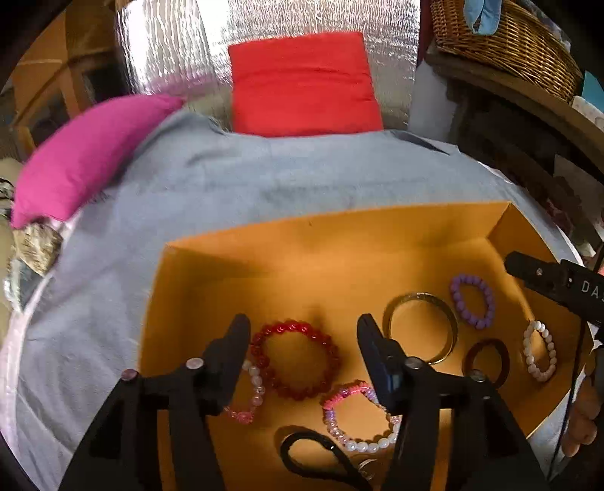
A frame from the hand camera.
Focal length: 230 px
Operator: Distance to the spot at pixel x=344, y=223 exceeds distance to the spot at pixel x=398, y=374 by how much, in mm? Leave out the unit.
Robot: 109
Operator: Please compute the straight-line distance between the spot at pixel x=398, y=374 and the spot at pixel x=401, y=215. Answer in mm. Leave out the unit.
Robot: 143
Operator: distance from camera to the spot at pixel x=465, y=146, in mm? Leave out the unit.
Robot: 698
Operator: The spot at pixel x=418, y=341 — depth, in mm? Leave out the unit.
Robot: 158
Operator: Could you tell me how far apart the spot at pixel x=465, y=146 and the spot at pixel x=340, y=280 really are, in mm? Leave out the unit.
Robot: 946
Operator: Is the gap between the camera and the spot at pixel x=401, y=215 smaller than 90 millimeters?
Robot: No.
Operator: Looking at this photo, what's the depth of the spot at pixel x=395, y=171, in mm? Leave out the unit.
Robot: 330
